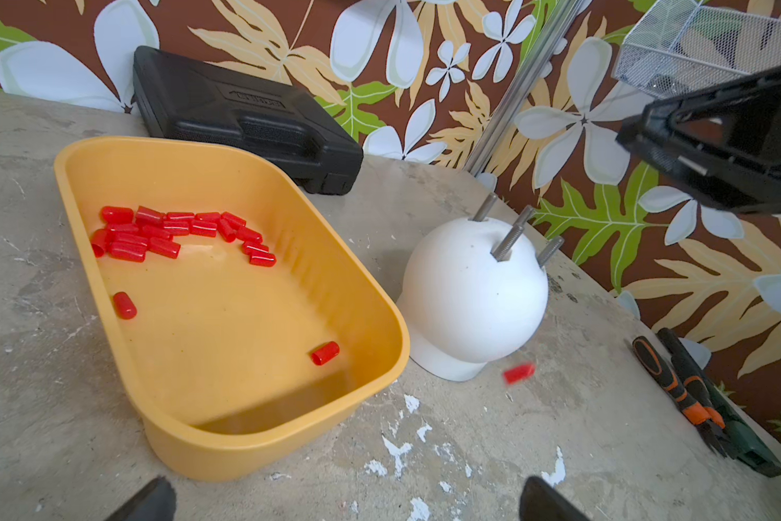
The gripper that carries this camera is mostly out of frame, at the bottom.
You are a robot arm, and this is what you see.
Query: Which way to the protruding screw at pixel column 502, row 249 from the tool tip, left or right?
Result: right
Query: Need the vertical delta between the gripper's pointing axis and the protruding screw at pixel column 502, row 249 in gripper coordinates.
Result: up: 0.4 centimetres
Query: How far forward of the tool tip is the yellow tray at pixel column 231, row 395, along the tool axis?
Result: around 11.1 centimetres
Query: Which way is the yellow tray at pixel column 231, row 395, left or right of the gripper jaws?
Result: left
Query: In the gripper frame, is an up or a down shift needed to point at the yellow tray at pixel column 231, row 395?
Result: down
